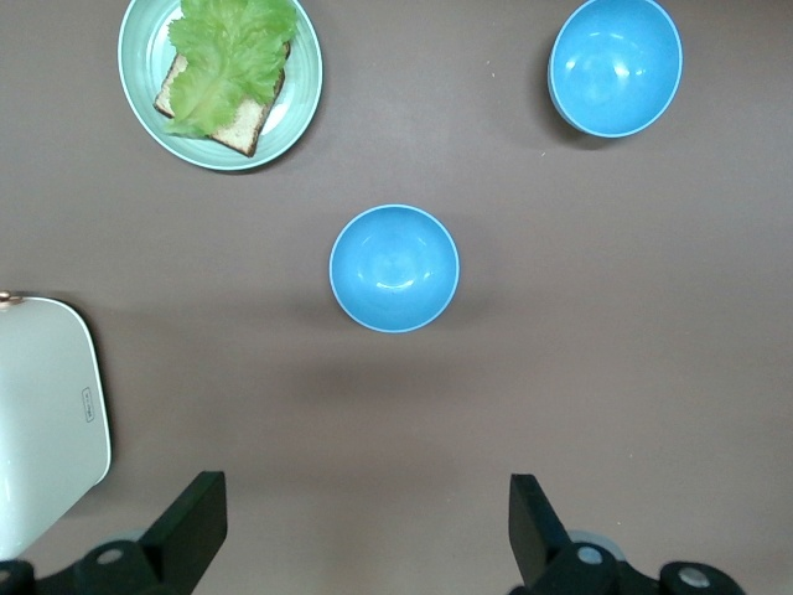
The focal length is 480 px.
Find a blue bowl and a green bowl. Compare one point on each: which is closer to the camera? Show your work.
Blue bowl: at (394, 260), depth ≈ 53.9 cm
Green bowl: at (146, 52), depth ≈ 48.4 cm
Depths: 48.4 < 53.9
Closer to the camera: green bowl
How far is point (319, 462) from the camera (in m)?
0.59
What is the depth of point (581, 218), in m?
0.55
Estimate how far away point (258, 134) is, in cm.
50.1
